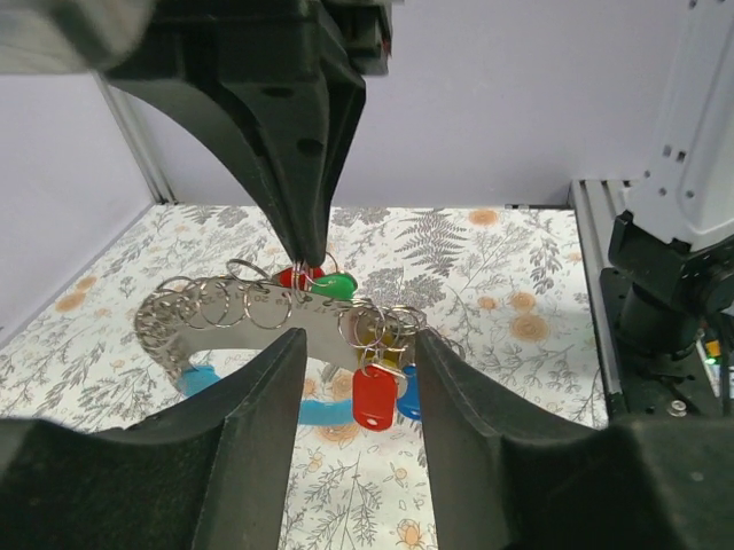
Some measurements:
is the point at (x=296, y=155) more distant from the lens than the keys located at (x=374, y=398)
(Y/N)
N
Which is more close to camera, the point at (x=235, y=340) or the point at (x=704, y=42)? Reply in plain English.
In the comparison between the point at (x=235, y=340) and the point at (x=704, y=42), the closer to the camera is the point at (x=235, y=340).
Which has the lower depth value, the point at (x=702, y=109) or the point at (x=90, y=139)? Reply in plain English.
The nearer to the camera, of the point at (x=702, y=109) and the point at (x=90, y=139), is the point at (x=702, y=109).
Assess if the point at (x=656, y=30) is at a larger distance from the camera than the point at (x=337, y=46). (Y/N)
Y
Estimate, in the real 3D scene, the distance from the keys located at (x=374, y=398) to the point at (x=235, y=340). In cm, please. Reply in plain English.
The keys located at (x=374, y=398) and the point at (x=235, y=340) sit about 7.2 centimetres from each other.
